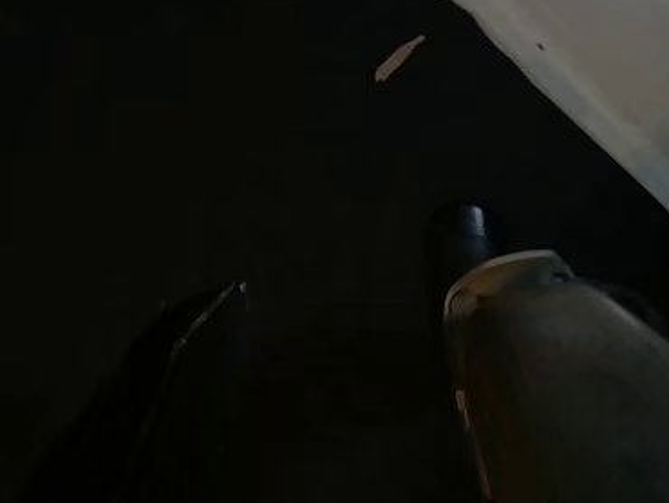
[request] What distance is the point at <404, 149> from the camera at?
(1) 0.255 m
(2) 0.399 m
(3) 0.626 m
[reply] 3
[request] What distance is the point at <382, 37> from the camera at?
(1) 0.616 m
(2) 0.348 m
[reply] 1
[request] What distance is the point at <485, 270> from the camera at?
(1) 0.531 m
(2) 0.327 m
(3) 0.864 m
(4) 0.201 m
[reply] 2
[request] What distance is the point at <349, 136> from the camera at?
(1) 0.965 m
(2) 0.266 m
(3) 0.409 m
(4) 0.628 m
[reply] 4
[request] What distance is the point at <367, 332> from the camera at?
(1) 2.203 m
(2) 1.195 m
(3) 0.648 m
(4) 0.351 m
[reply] 3
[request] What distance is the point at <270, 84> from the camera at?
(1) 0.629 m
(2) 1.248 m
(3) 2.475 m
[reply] 1
